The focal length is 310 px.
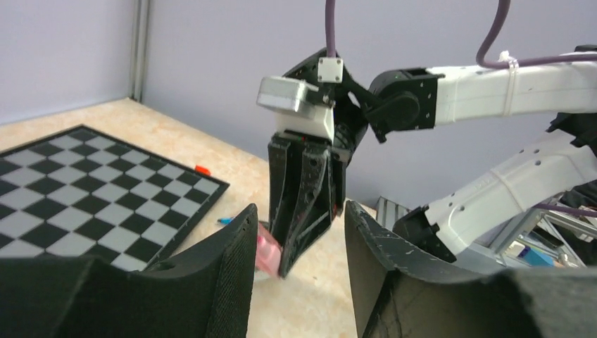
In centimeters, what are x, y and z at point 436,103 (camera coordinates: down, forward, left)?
(-6.9, 31.7, -13.9)

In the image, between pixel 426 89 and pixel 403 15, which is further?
pixel 403 15

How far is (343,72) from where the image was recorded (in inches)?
12.74

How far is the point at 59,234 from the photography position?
37.5 centimetres

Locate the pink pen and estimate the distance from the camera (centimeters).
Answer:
(267, 253), 26.5 centimeters

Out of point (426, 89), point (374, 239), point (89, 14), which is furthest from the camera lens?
point (89, 14)

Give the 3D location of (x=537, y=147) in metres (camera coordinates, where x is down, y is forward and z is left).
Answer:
(-0.027, 0.373, -0.290)

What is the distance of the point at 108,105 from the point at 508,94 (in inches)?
31.85

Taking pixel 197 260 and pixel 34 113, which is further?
pixel 34 113

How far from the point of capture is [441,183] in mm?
733

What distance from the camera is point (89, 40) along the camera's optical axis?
2.174 ft

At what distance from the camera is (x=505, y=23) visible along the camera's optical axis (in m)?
0.585

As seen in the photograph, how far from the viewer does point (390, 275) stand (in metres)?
0.075

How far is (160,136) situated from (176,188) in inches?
8.83

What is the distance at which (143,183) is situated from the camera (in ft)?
1.657

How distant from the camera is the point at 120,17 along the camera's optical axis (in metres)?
0.713

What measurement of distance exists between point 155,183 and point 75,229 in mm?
144

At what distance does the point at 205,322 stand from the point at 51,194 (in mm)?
491
